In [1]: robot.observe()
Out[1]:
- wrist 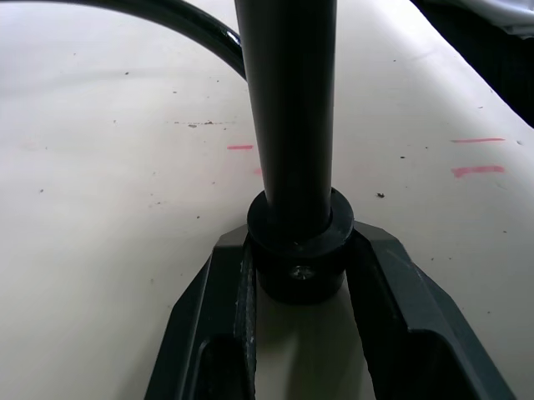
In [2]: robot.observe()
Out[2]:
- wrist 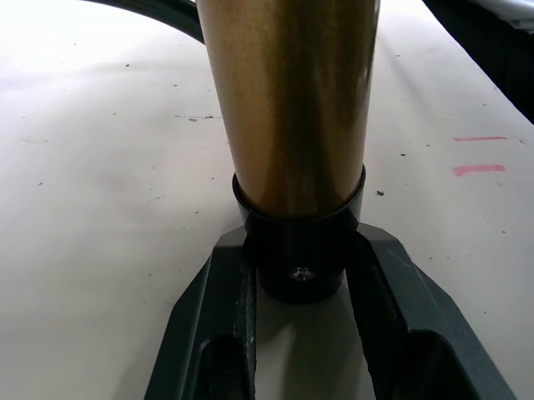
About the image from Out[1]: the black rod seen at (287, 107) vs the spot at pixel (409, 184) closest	black rod seen at (287, 107)
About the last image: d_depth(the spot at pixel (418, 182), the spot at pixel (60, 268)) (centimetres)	2
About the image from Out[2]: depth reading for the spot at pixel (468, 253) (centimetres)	11
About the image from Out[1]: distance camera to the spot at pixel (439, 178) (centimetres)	13
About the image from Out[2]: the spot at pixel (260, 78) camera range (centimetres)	5
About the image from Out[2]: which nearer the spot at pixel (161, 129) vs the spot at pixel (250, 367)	spot at pixel (250, 367)
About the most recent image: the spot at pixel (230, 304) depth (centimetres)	6
